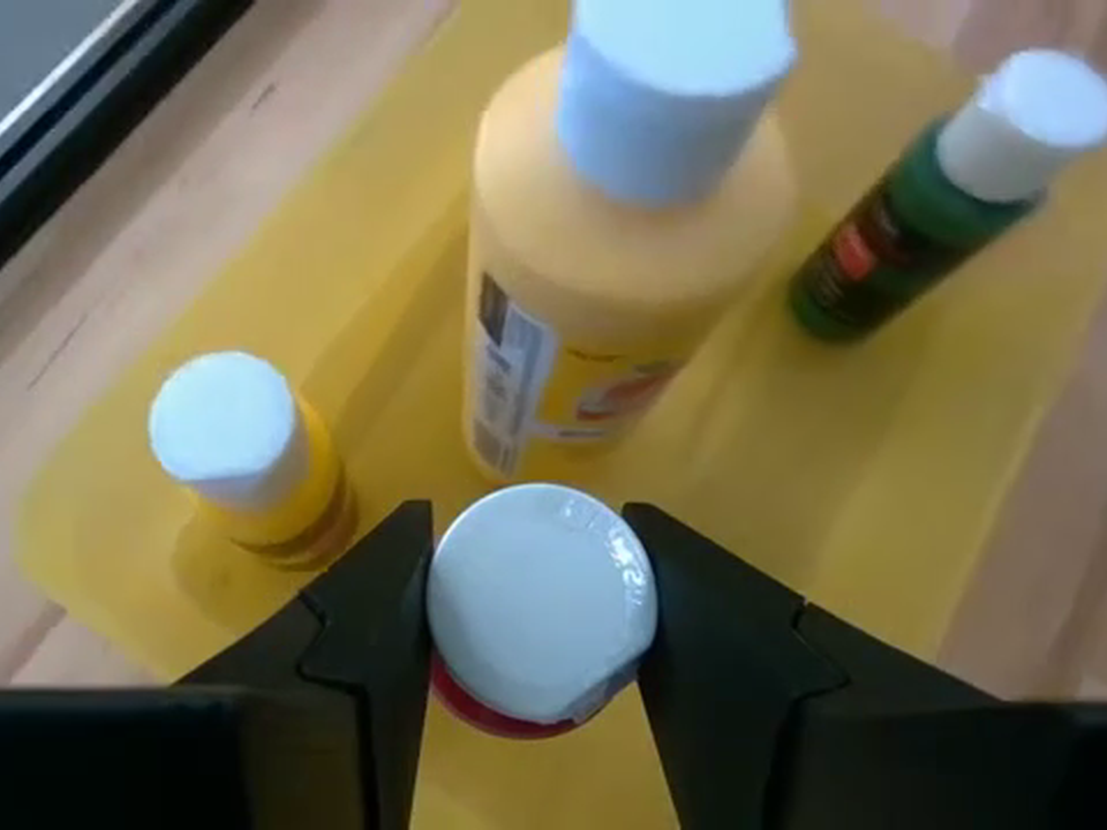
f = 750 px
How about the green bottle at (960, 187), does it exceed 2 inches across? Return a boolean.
False
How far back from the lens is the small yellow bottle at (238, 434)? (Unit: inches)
5.3 inches.
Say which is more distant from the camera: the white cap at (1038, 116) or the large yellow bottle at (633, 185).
The white cap.
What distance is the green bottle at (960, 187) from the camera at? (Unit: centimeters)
18.0 centimeters.
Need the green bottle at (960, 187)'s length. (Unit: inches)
4.0 inches.
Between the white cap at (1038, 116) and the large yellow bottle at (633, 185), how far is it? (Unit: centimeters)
12.5 centimeters.
